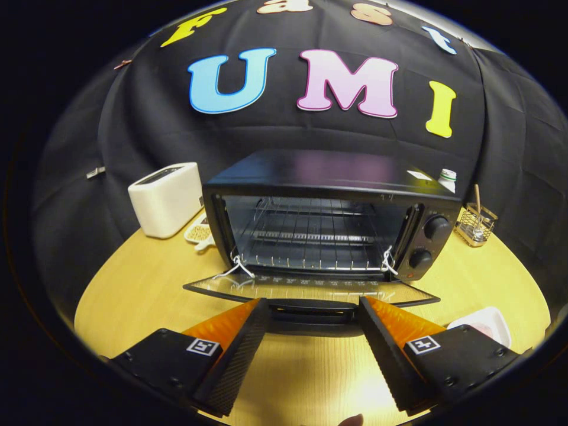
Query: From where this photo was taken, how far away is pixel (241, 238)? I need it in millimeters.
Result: around 312 millimetres
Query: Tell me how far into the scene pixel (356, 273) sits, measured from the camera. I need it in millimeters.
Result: around 268 millimetres
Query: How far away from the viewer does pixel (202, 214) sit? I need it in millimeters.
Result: around 559 millimetres
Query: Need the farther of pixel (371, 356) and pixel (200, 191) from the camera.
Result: pixel (200, 191)
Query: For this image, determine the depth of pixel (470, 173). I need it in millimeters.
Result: around 601 millimetres
